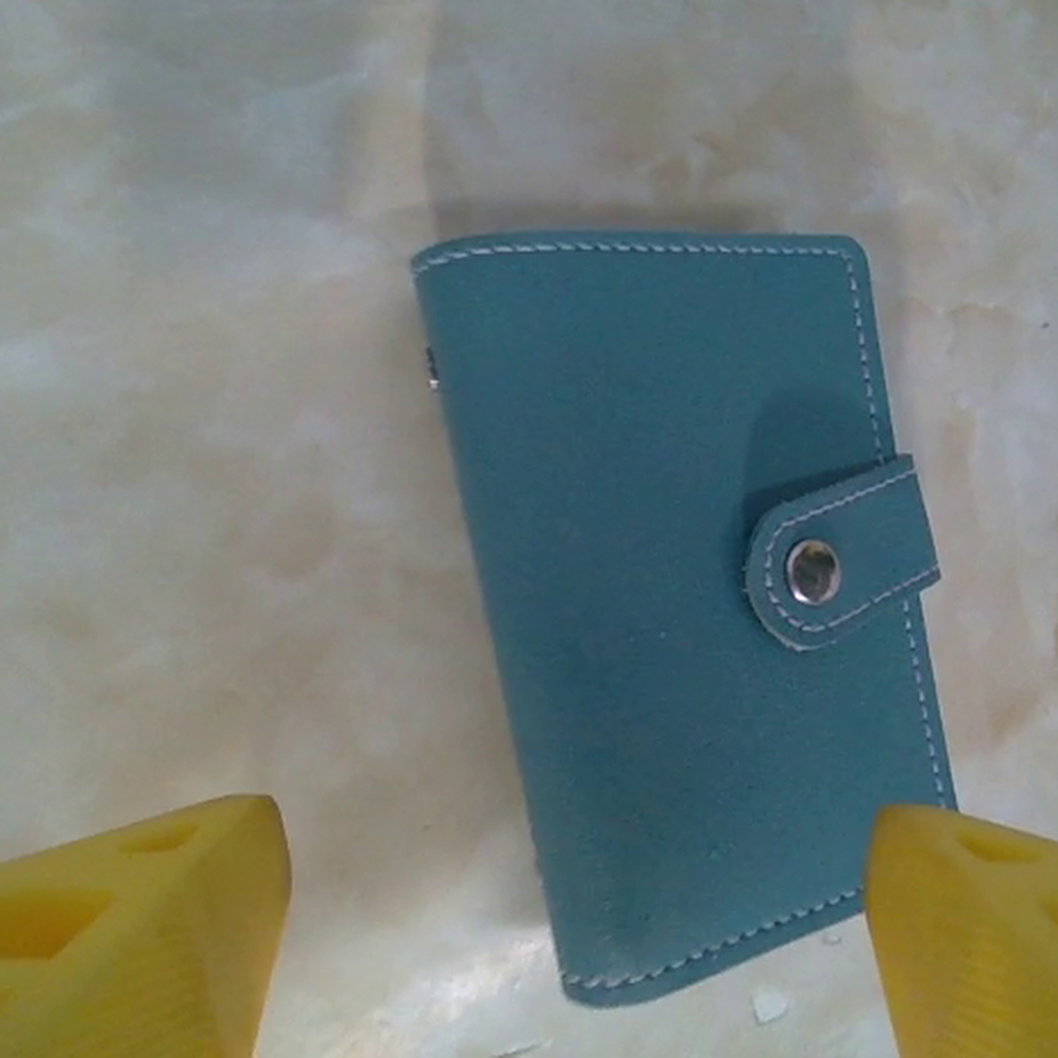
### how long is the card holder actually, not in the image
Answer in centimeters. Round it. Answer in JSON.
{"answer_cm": 11}

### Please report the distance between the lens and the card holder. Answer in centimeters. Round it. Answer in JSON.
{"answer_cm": 13}

